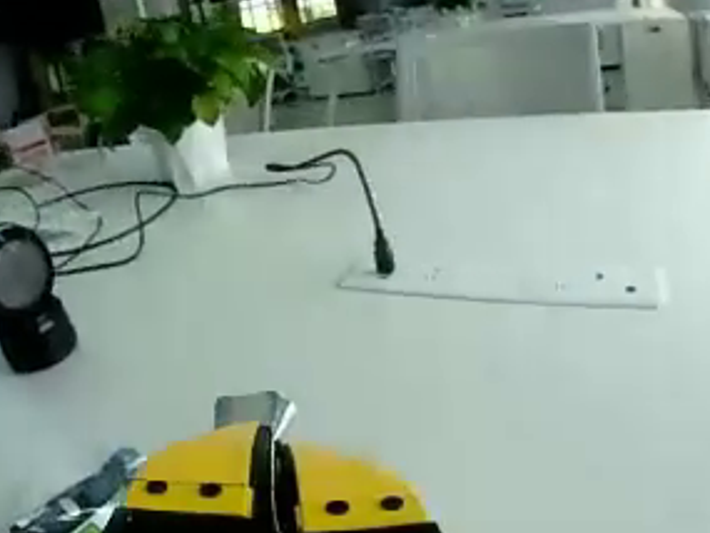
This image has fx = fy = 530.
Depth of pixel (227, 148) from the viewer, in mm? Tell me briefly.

Pixel (227, 148) lies at roughly 1117 mm from the camera.

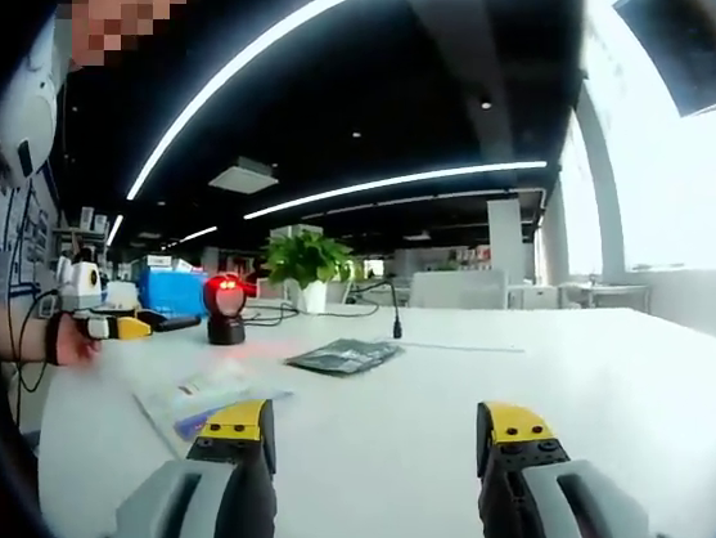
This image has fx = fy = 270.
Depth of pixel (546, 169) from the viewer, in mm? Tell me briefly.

Pixel (546, 169) lies at roughly 3413 mm from the camera.

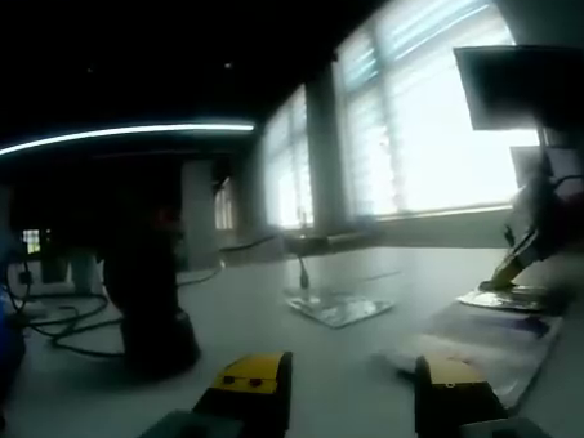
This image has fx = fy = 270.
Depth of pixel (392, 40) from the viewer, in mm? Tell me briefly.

Pixel (392, 40) lies at roughly 1915 mm from the camera.

